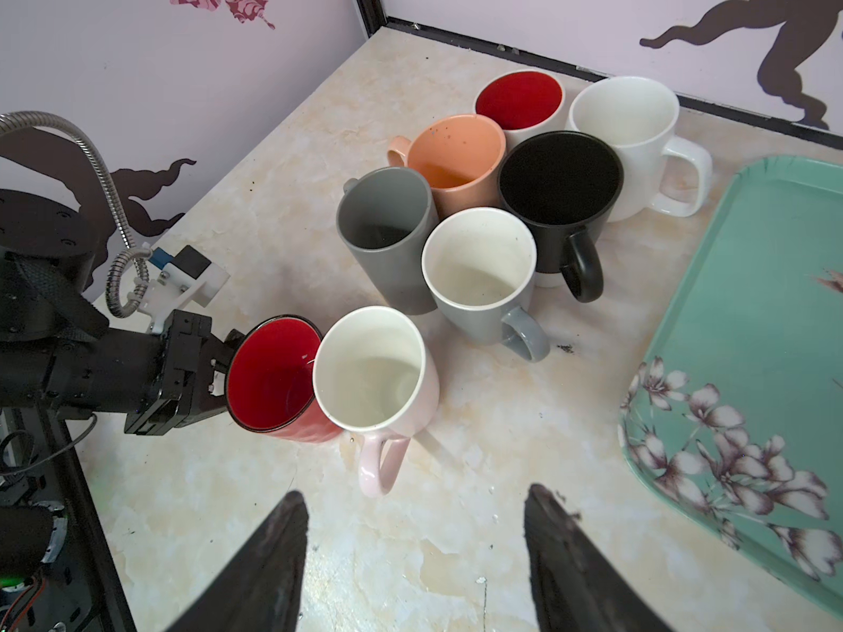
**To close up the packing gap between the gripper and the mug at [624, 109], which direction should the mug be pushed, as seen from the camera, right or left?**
left

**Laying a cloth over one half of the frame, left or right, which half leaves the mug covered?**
right

